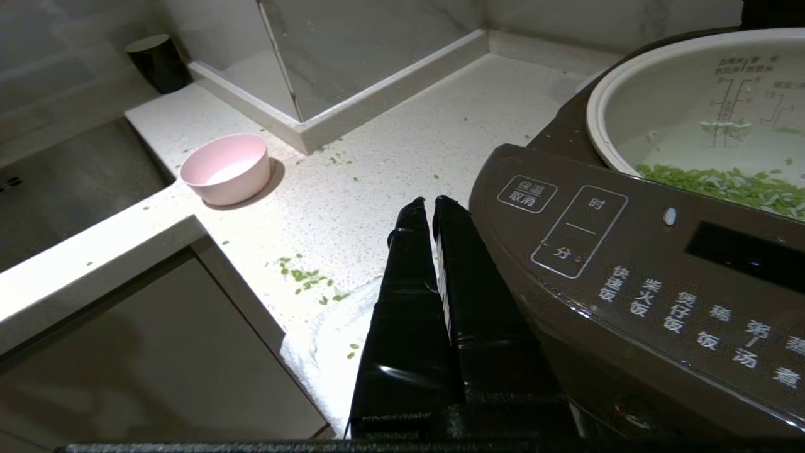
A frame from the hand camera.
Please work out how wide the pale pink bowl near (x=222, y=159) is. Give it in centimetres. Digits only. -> 11.8
